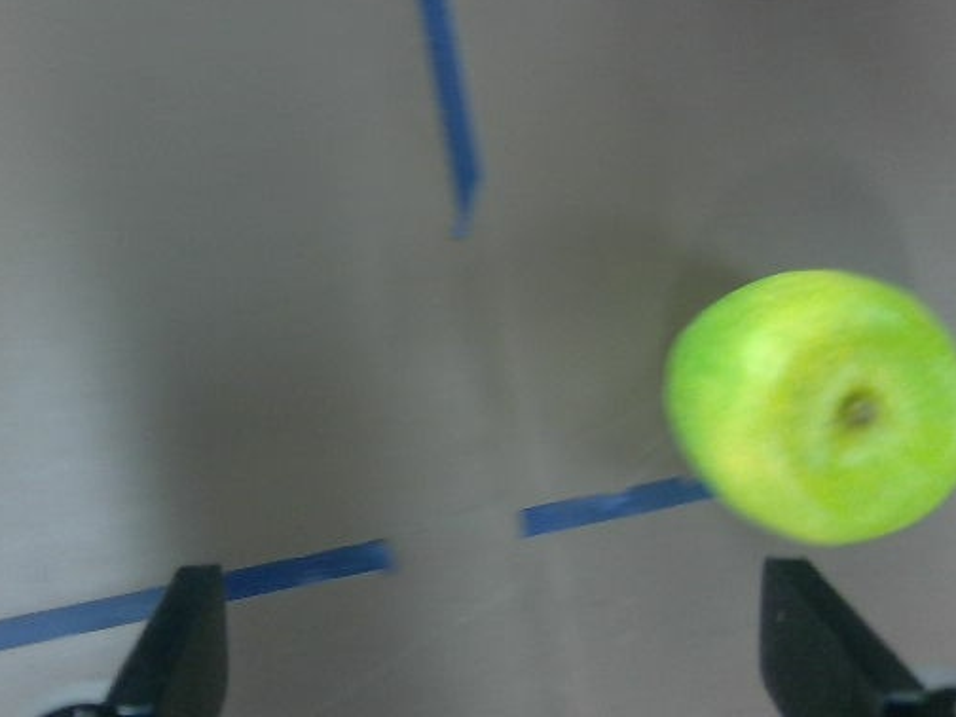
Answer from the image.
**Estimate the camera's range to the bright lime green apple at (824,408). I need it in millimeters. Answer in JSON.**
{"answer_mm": 244}

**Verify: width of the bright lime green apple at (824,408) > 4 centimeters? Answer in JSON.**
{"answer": true}

